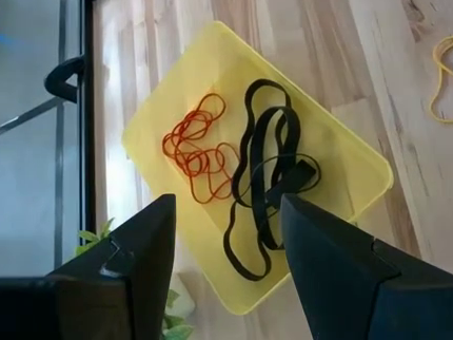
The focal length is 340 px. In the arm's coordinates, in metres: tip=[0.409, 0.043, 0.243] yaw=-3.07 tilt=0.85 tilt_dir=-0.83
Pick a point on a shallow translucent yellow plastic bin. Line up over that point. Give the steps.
Shallow translucent yellow plastic bin: at (218, 67)
Where the gripper would land: (375, 237)
Offset right in the picture ≈ -0.146 m
Offset up in the picture ≈ 0.207 m
Picture right, in the arm's axes = (cos(yaw), sin(yaw)) = (cos(-3.07), sin(-3.07)) = (-0.997, -0.072)
Picture up, in the arm's axes = (-sin(yaw), cos(yaw)) = (0.072, -0.997)
Move = offset right × picture right + offset up × picture up = -0.146 × (-0.997, -0.072) + 0.207 × (0.072, -0.997) = (0.160, -0.196) m
Goal = tip + move = (0.409, 0.043) + (0.160, -0.196) = (0.569, -0.153) m
Distance to move = √(0.160² + (-0.196)²) = 0.253 m
Already lined up (within 0.02 m)? 0.253 ≥ 0.02, so no
